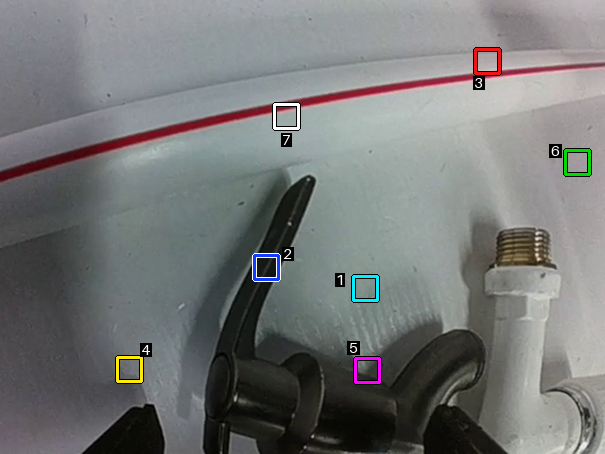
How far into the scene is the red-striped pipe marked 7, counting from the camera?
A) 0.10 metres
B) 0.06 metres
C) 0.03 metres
A) 0.10 metres
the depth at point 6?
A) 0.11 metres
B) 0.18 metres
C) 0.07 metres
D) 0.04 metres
B) 0.18 metres
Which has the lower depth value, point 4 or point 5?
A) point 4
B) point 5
A) point 4
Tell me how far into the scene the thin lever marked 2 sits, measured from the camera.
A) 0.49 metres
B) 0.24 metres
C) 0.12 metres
C) 0.12 metres
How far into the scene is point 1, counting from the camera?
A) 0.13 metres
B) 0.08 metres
A) 0.13 metres
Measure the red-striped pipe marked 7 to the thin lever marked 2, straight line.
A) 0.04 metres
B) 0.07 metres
A) 0.04 metres
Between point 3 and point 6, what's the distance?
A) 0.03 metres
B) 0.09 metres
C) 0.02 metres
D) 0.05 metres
B) 0.09 metres
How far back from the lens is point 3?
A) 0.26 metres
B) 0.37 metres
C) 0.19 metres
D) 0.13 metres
D) 0.13 metres
